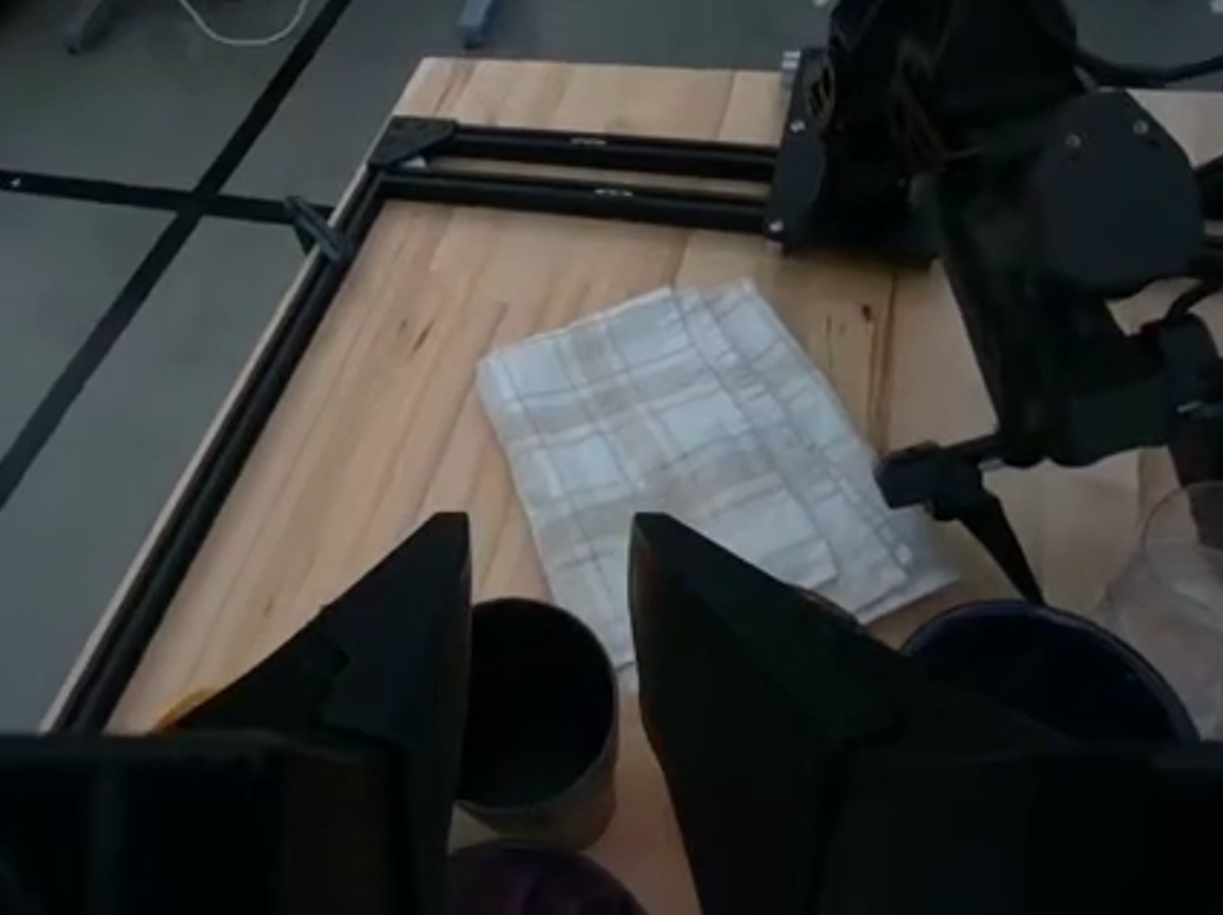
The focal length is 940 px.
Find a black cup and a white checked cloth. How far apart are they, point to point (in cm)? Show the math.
Black cup: at (1014, 651), depth ≈ 35.9 cm
White checked cloth: at (663, 407), depth ≈ 57.2 cm
Offset across the image ≈ 13.5 cm
Depth offset = 57.2 − 35.9 = 21.3 cm
Straight-line distance = √(offset across the image² + depth offset²) = √(13.5² + 21.3²) = 25.2 cm
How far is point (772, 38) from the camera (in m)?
2.177
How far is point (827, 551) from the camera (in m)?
0.497
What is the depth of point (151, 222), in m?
2.200
